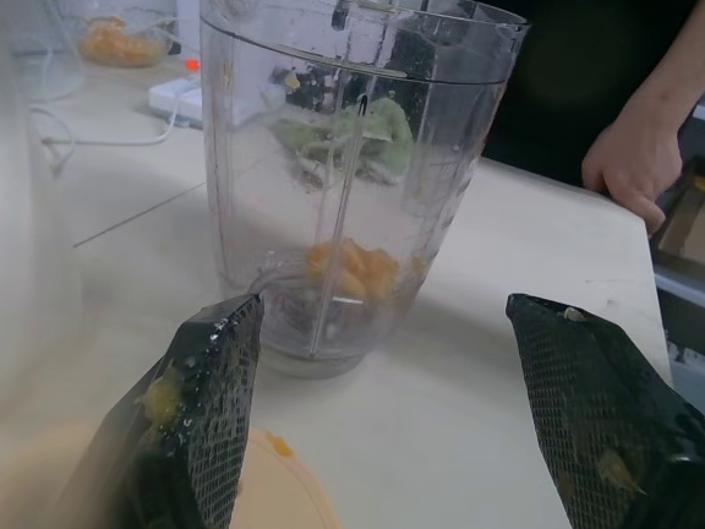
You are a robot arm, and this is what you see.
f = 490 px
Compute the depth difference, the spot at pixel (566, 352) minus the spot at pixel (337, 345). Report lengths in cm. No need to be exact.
-15
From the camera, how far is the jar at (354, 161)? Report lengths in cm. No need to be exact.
16
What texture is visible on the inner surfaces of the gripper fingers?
The inner surfaces have a fine, grid-like mesh texture.
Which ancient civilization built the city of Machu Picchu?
The Inca civilization
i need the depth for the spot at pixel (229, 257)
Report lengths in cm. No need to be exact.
20
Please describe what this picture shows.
A robotic gripper with two dark, food-smeared fingers faces a clear blender jar holding some orange pieces on a white table, while a person's hand rests on the table at the right.
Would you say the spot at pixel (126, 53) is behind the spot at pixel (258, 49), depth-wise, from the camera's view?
Yes.
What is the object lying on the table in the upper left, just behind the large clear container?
It appears to be a white power strip with a cable attached.
